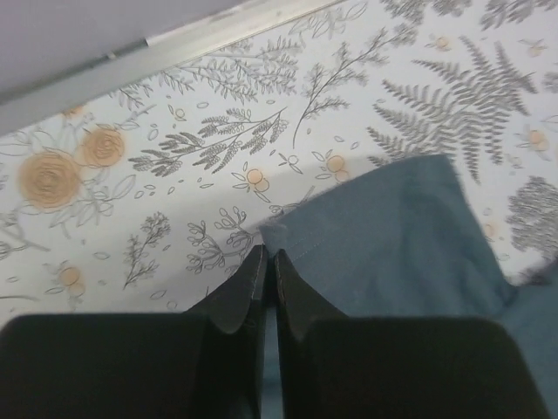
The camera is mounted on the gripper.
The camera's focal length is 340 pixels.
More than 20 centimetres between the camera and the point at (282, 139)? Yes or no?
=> yes
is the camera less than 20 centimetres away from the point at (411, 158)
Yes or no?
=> no
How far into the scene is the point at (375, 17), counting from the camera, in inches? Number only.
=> 9.8
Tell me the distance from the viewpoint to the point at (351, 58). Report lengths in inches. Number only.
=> 9.7
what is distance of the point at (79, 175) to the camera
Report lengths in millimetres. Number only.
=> 227
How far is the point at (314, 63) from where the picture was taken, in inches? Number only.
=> 9.6
